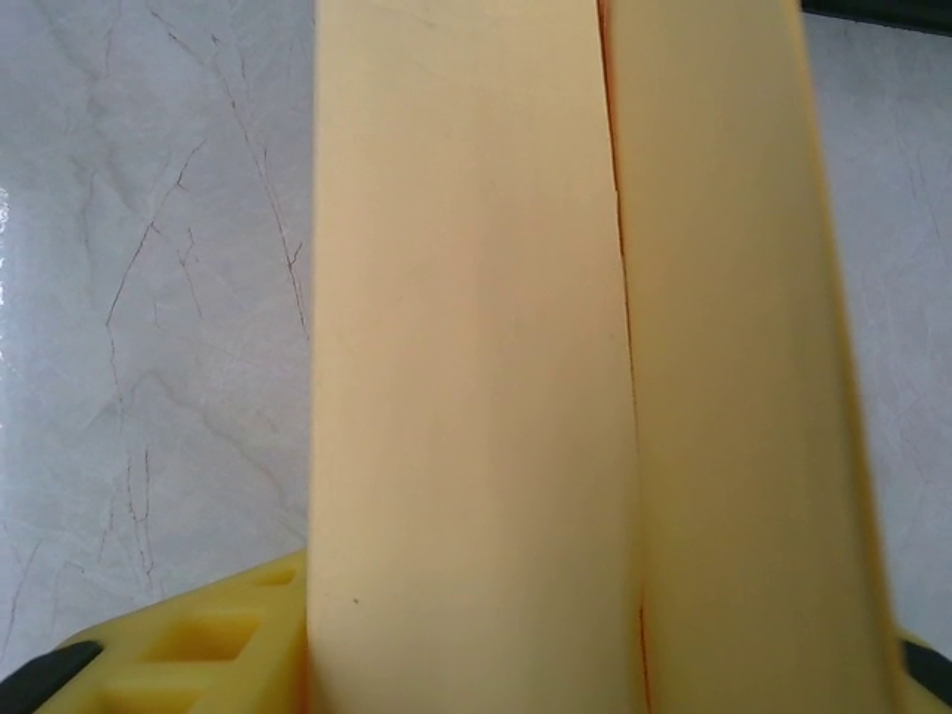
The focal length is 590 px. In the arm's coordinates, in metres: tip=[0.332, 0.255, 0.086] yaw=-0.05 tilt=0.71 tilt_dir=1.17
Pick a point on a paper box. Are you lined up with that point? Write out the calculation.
Paper box: pixel (567, 372)
Where the gripper would land if lowered straight down: (478, 579)
Error right in the image ≈ 0.005 m
Error up in the image ≈ 0.028 m
Image right, in the arm's axes = (cos(yaw), sin(yaw)) = (cos(-0.05), sin(-0.05)) = (0.999, -0.050)
Image up, in the arm's axes = (-sin(yaw), cos(yaw)) = (0.050, 0.999)
Move = error right * image right + error up * image up = 0.005 * (0.999, -0.050) + 0.028 * (0.050, 0.999) = (0.006, 0.028) m
Goal = tip + move = (0.332, 0.255) + (0.006, 0.028) = (0.338, 0.283) m
Distance to move = sqrt(0.006^2 + 0.028^2) = 0.029 m
Lined up (within 0.02 m)? 0.029 >= 0.02, so no
